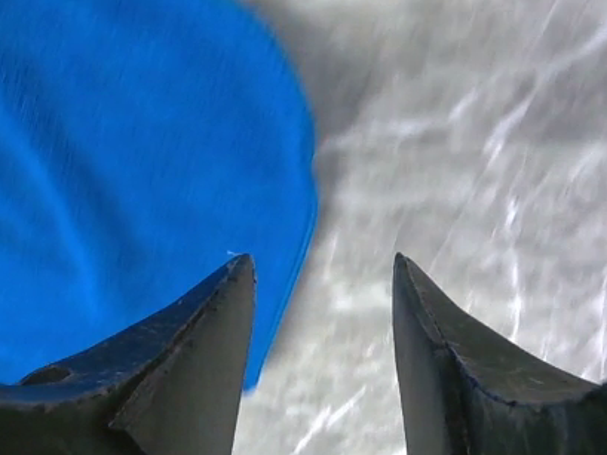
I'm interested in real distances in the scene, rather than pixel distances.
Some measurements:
- The point at x=106, y=273 is how far from the point at x=217, y=420?
- Around 127 millimeters, point to point.
- How far off is the point at x=224, y=230 from the point at x=330, y=172?
- It comes to 45 millimeters.
- The point at x=352, y=409 and the point at x=155, y=448: which of them is farther from the lens?
- It would be the point at x=352, y=409.
- what's the real distance the point at x=155, y=448 to the point at x=352, y=409
- approx 202 millimeters
- What distance separates the point at x=330, y=172 from the camera?
- Depth: 193 millimeters.
- Work out whether the point at x=106, y=273 or the point at x=204, y=43 is the more distant one.
- the point at x=106, y=273
- How far is the point at x=224, y=230 beyond the point at x=217, y=420 as seen from the camera?
- The gap is 97 millimeters.
